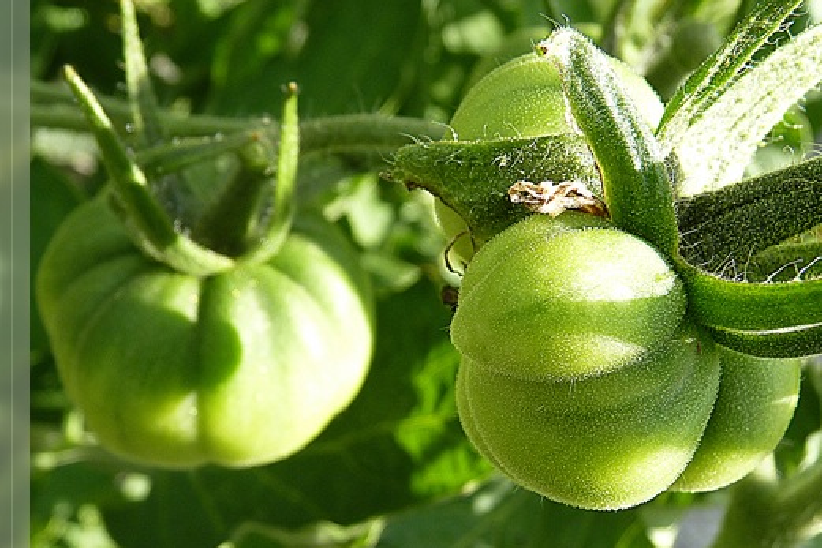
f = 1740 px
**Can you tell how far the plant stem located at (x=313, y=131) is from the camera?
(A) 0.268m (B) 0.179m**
(A)

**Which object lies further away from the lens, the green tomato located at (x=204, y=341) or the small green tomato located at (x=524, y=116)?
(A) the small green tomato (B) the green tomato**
(B)

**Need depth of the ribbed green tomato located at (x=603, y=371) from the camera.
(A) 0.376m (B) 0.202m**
(B)

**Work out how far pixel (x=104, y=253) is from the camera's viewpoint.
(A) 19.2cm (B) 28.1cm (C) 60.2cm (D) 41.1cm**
(B)

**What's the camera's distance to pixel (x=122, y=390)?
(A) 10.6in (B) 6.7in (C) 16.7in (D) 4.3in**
(A)

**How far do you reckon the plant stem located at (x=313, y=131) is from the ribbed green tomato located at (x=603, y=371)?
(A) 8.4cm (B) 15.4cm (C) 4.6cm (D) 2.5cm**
(A)

